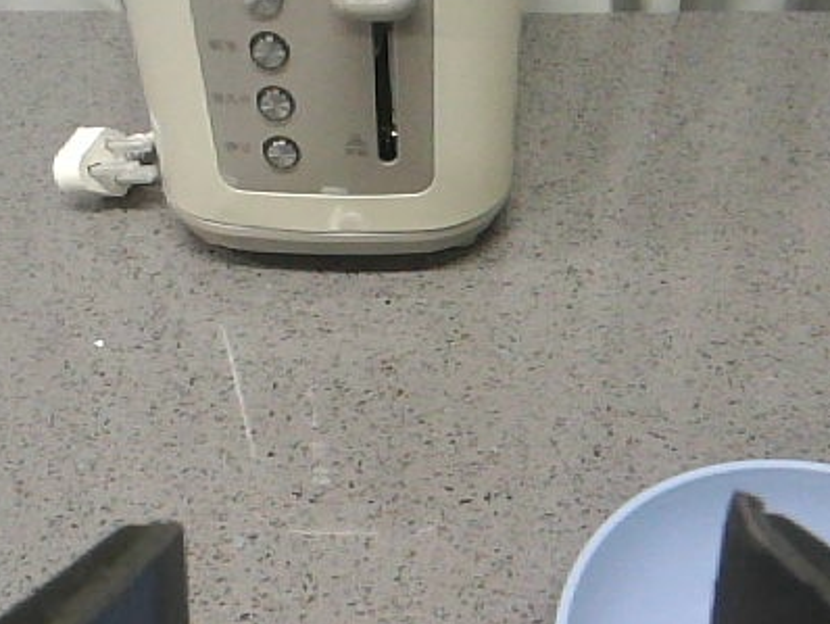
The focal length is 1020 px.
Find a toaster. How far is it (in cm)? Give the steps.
Pixel: (326, 38)
Edge pixels: (140, 72), (516, 72)
Size in the image = 516 - 140 = 376 px
True size: about 13.9 cm
Depth = focal length * true size / size in the image = 1020 * 13.9 / 376 = 37.7 cm
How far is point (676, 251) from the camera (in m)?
0.447
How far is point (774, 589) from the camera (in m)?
0.099
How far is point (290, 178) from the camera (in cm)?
39.6
